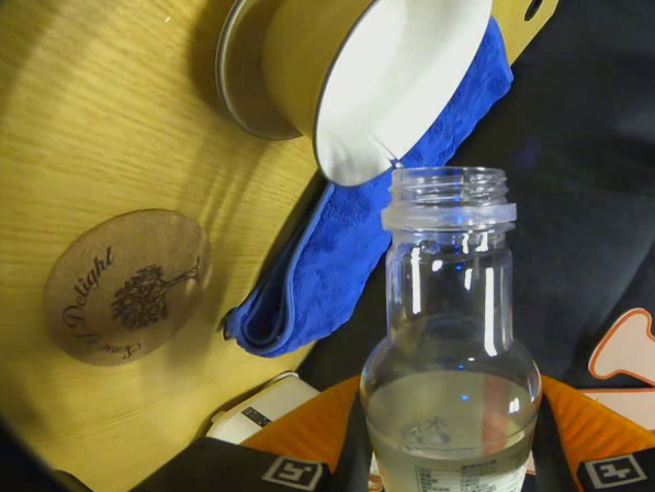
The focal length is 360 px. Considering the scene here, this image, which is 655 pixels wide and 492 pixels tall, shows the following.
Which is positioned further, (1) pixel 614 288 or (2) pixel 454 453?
(1) pixel 614 288

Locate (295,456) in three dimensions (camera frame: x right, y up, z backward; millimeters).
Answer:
(-15, -65, -82)

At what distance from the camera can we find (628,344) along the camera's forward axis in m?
0.338

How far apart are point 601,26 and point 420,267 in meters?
0.621

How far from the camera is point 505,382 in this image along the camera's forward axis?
8.1 cm

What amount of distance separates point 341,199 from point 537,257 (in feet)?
1.071

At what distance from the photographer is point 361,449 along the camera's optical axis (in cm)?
9.1

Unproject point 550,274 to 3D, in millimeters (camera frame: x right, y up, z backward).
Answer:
(300, -50, -406)

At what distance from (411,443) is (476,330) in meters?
0.043

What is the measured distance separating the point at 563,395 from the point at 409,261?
3.00 inches

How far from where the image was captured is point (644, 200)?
0.327 metres

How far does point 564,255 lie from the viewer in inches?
15.66

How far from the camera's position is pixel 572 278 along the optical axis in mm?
391

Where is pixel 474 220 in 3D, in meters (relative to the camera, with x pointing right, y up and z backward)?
(0.035, 0.007, -0.079)

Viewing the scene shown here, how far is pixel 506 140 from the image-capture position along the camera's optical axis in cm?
44.0

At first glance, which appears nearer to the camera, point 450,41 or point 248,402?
point 450,41

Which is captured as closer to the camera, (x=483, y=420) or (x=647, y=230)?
(x=483, y=420)

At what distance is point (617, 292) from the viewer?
14.08 inches

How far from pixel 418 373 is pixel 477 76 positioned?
28.8 cm

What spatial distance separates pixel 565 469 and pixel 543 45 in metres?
0.614

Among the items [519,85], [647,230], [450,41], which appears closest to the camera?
[450,41]

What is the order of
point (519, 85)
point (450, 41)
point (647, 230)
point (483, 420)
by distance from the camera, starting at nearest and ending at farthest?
point (483, 420) → point (450, 41) → point (647, 230) → point (519, 85)

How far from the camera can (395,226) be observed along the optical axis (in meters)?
0.089
